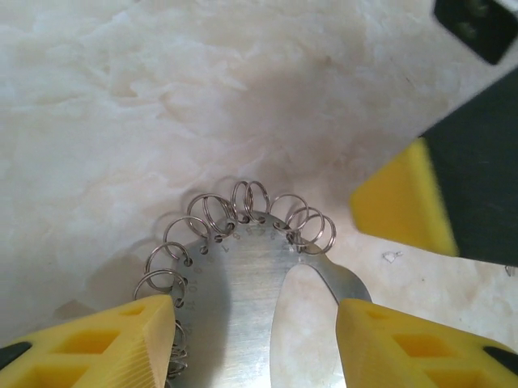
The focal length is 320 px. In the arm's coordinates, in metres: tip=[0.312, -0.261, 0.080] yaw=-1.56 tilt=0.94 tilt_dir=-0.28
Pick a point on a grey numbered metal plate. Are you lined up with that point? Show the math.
Grey numbered metal plate: at (225, 315)
Where the gripper would land if lowered straight down: (205, 323)
Error right in the image ≈ 0.009 m
Error up in the image ≈ 0.004 m
Image right, in the arm's axes = (cos(yaw), sin(yaw)) = (cos(-1.56), sin(-1.56)) = (0.011, -1.000)
Image up, in the arm's axes = (-sin(yaw), cos(yaw)) = (1.000, 0.011)
Move = error right × image right + error up × image up = 0.009 × (0.011, -1.000) + 0.004 × (1.000, 0.011) = (0.004, -0.009) m
Goal = tip + move = (0.312, -0.261) + (0.004, -0.009) = (0.316, -0.270) m
Distance to move = √(0.004² + (-0.009)²) = 0.010 m
Lined up (within 0.02 m)? 0.010 < 0.02, so yes
